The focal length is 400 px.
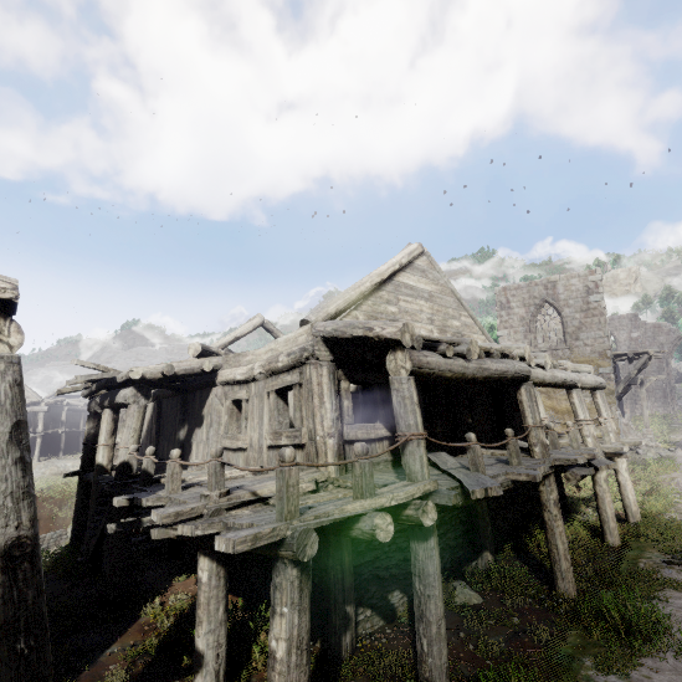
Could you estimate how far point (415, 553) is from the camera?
5.63 m

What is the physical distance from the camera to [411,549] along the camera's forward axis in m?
5.71

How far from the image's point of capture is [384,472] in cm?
788

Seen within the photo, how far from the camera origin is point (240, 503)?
238 inches

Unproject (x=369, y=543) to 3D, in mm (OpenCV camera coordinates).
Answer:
(575, 3992, 7706)

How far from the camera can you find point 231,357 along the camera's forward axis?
11.1 metres

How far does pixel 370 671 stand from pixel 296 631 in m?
3.21

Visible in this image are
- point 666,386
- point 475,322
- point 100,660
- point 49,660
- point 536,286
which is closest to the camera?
point 49,660

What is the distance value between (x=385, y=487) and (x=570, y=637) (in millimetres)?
4521

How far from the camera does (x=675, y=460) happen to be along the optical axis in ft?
68.2

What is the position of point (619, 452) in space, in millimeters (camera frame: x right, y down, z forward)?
(8425, 3389, 11575)

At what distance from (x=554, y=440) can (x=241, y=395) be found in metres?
8.09

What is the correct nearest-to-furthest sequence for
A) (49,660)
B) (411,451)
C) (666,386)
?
(49,660)
(411,451)
(666,386)

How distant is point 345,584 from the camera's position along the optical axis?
22.4ft

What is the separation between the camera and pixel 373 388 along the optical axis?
899 centimetres

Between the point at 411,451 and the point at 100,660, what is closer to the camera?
the point at 411,451

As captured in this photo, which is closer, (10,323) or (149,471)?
(10,323)

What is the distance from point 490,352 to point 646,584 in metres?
5.84

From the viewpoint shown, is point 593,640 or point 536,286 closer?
point 593,640

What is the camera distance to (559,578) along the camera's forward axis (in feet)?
27.0

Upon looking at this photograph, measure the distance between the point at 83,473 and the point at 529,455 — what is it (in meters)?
12.7

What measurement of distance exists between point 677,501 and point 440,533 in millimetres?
11378

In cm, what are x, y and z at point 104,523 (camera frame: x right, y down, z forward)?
(-570, 444, 980)
